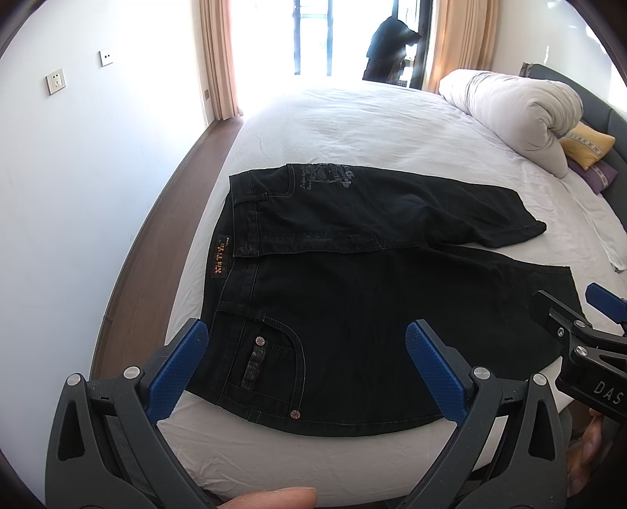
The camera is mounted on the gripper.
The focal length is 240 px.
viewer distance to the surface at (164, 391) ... 68 millimeters
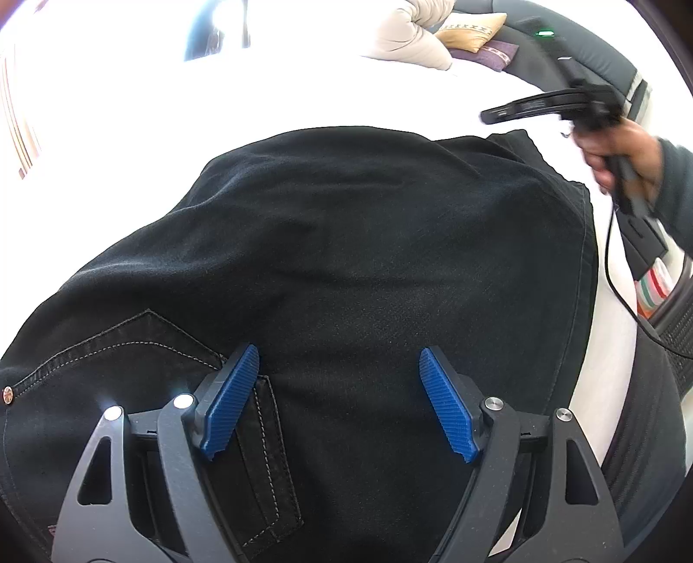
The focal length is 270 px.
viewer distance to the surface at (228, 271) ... 116 millimeters
